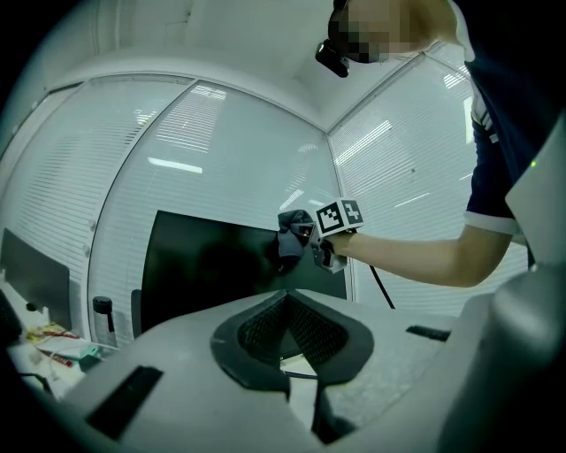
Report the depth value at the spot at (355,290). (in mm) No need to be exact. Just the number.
732
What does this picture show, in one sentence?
It shows a person using a marker-covered handheld device to hold a dark cloth up to a large black screen in a room with glass walls.
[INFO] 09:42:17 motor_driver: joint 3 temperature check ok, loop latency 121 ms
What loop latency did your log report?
121 ms
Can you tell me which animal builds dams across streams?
Beavers build dams across streams using branches and mud.
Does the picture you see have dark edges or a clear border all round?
Dark, curved edges
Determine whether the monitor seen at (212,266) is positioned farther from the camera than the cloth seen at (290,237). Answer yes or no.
No.
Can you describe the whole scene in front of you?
A person in a dark short-sleeved top with light trim is reaching in from the right, holding a device with black-and-white square markers and a dark greyish cloth in front of a large dark screen. Behind them are glass panels with blinds, and a cluttered white surface with another dark screen is on the left. My black gripper jaws are at the bottom of the view.
